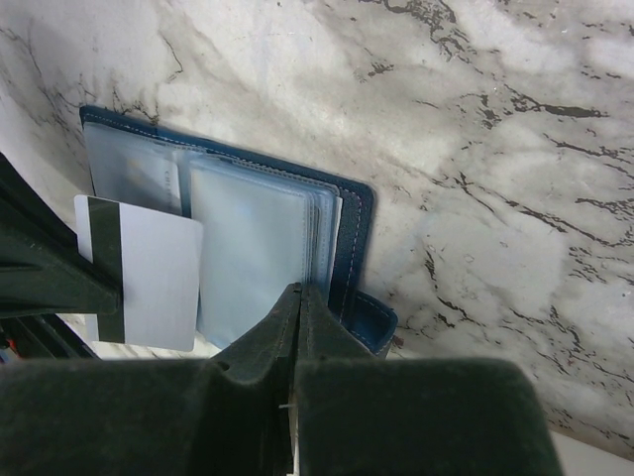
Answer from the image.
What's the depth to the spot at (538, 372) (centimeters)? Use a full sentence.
In camera coordinates, the spot at (538, 372) has a depth of 12.5 centimeters.
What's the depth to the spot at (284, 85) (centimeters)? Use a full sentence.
In camera coordinates, the spot at (284, 85) has a depth of 13.3 centimeters.
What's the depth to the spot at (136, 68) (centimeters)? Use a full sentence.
In camera coordinates, the spot at (136, 68) has a depth of 16.6 centimeters.
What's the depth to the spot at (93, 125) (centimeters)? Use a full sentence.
In camera coordinates, the spot at (93, 125) has a depth of 18.3 centimeters.
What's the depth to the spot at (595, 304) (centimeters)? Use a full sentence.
In camera coordinates, the spot at (595, 304) has a depth of 10.9 centimeters.
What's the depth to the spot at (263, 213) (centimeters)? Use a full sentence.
In camera coordinates, the spot at (263, 213) has a depth of 14.6 centimeters.
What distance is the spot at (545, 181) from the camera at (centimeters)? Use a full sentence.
The distance between the lens and the spot at (545, 181) is 10.4 centimeters.
